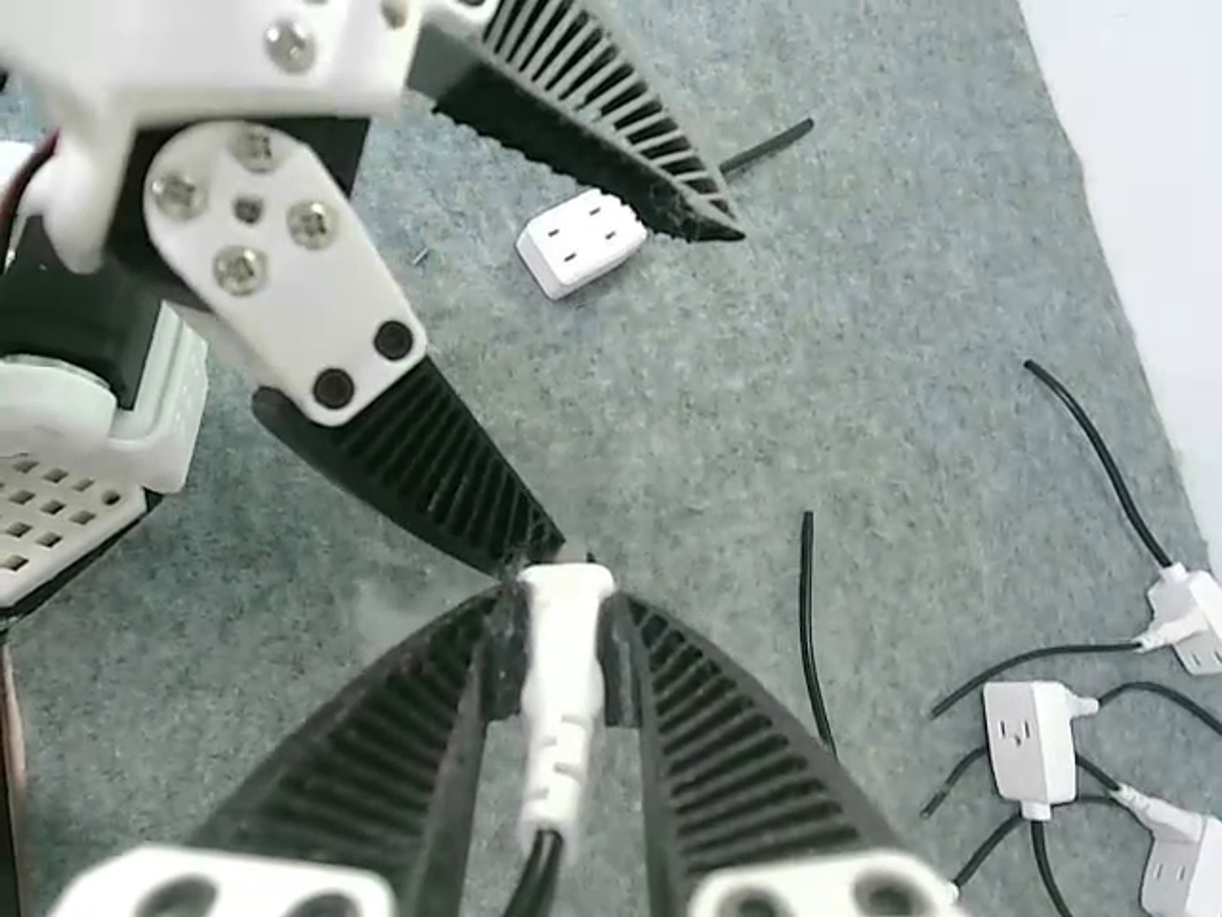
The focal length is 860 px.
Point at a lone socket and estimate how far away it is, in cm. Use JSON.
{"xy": [577, 245], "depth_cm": 35.3}
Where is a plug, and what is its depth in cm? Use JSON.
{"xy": [558, 711], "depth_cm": 11.9}
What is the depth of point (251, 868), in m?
0.073
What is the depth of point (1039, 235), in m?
0.495
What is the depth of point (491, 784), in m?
0.307
